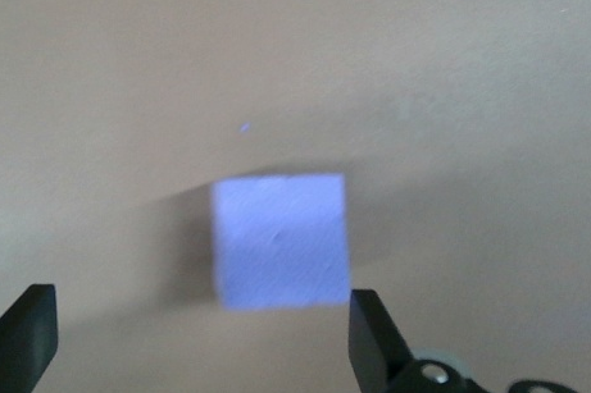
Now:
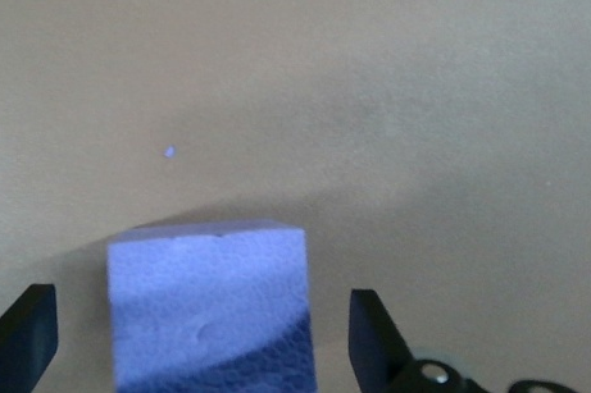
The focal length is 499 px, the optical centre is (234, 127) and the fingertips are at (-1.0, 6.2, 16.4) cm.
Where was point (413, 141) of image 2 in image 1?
[420, 124]
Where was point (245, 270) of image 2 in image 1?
[293, 223]
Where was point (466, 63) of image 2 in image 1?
[462, 67]
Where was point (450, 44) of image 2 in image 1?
[451, 52]
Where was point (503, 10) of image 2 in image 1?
[493, 27]
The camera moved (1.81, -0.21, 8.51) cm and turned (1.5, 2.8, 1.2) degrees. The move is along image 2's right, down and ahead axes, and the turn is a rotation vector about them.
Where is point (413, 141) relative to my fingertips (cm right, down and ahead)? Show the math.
Same point in image 1: (420, 124)
Lens distortion: small
Without the rotation = (420, 124) rotated by (-1.5, -2.8, -1.2) degrees = (393, 133)
Disparity in x = 393 − 413 = -20 px
Pixels from centre = 393 − 234 = 159 px
Depth = (focal length × move right − pixels from centre × move ahead) / disparity = (499 × 1.81 − 159 × 8.51) / (-20) = (903.19 − 1353.09) / (-20) = -449.9 / (-20) = 22.5 cm
Right of the camera = (x − centre x) × depth / focal length = (413 − 234) × 22.5 / 499 = 8.1 cm
Down from the camera = (y − centre y) × depth / focal length = (141 − 127) × 22.5 / 499 = 0.6 cm
From the fingertips = (right, down, depth) − fingertips = (8.1, 0.6, 22.5) − (-1.0, 6.2, 16.4) = (9.1, -5.6, 6.1) cm
Would the fingertips close on that exact spot? no
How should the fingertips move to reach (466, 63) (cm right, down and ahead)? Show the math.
Same point in image 1: (462, 67)
Lens distortion: small
Without the rotation = (462, 67) rotated by (-1.5, -2.8, -1.2) degrees = (431, 77)
Disparity in x = 431 − 466 = -35 px
Pixels from centre = 431 − 234 = 197 px
Depth = (focal length × move right − pixels from centre × move ahead) / disparity = (499 × 1.81 − 197 × 8.51) / (-35) = (903.19 − 1676.47) / (-35) = -773.28 / (-35) = 22.1 cm
Right of the camera = (x − centre x) × depth / focal length = (466 − 234) × 22.1 / 499 = 10.3 cm
Down from the camera = (y − centre y) × depth / focal length = (63 − 127) × 22.1 / 499 = -2.8 cm
From the fingertips = (right, down, depth) − fingertips = (10.3, -2.8, 22.1) − (-1.0, 6.2, 16.4) = (11.3, -9.0, 5.7) cm
Would the fingertips close on that exact spot? no
